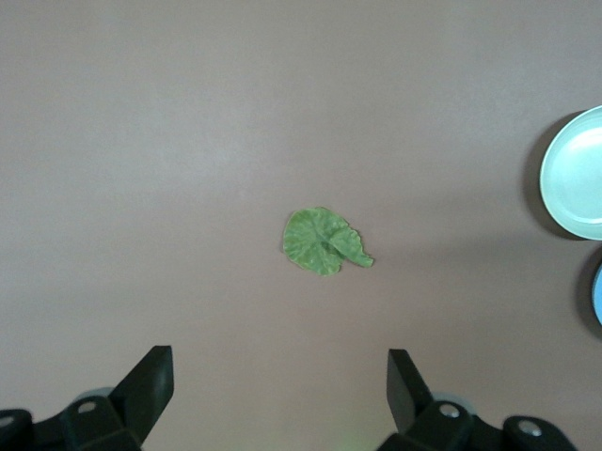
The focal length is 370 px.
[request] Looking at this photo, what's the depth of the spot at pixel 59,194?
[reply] 59.3 cm
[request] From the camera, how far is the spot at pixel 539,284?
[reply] 57.0 cm
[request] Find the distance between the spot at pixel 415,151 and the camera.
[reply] 55.0 cm
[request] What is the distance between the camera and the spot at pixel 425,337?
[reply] 59.4 cm
